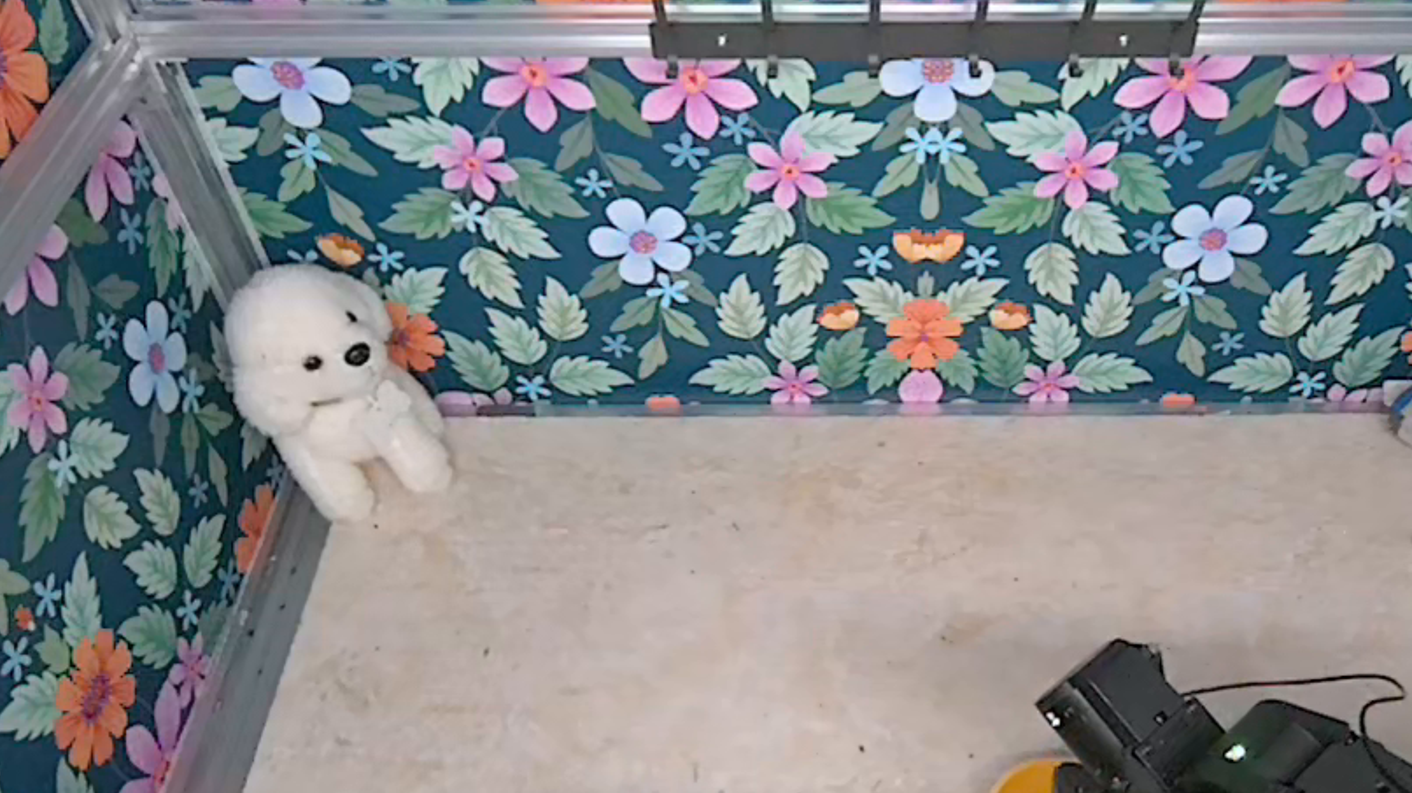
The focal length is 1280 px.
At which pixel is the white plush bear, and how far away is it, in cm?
(342, 417), 108.8 cm
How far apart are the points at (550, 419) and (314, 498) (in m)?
0.230
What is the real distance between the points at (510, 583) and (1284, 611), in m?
0.663
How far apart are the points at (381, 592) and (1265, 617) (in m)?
0.759
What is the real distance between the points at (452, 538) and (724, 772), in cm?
34.8
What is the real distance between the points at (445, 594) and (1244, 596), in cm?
68.7
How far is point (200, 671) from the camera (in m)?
1.097
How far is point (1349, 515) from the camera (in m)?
1.156
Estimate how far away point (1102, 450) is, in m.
1.214
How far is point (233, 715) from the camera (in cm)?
107.2
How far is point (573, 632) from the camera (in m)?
1.074
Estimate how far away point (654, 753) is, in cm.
100.8
